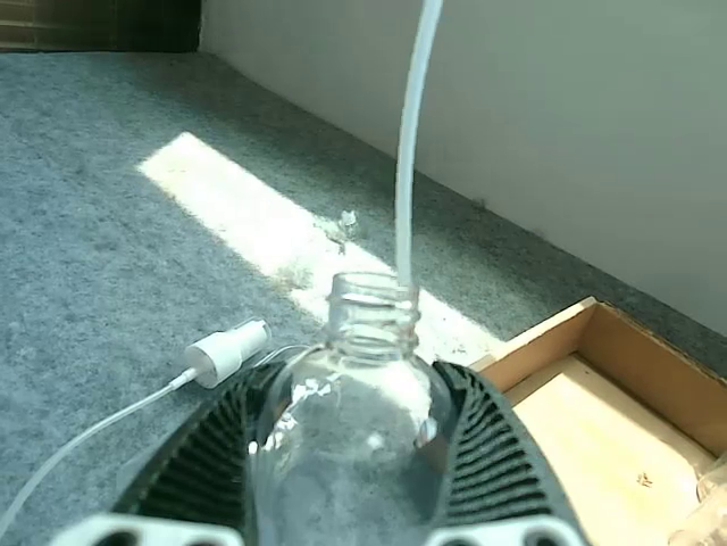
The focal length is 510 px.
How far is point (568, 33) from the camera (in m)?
0.405
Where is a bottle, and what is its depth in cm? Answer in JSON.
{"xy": [357, 418], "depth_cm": 10.0}
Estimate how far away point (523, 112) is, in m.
0.448
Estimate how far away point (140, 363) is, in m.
0.251
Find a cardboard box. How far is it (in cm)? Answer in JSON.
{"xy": [625, 415], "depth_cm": 29.8}
